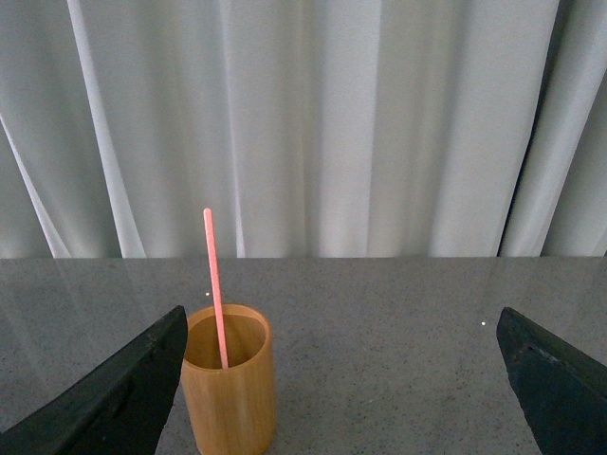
The picture puts the spot at pixel (540, 267) at a depth of 625 millimetres.
For the spot at pixel (544, 401) versus the spot at pixel (579, 210), closer to the camera is the spot at pixel (544, 401).
Along the camera's viewing axis, the spot at pixel (20, 94) is 514 millimetres out.
Between the spot at pixel (569, 29) and the spot at pixel (20, 94), the distance is 749 millimetres.
The distance separating the spot at pixel (347, 321) and the spot at pixel (579, 210) is roughly 450 millimetres.
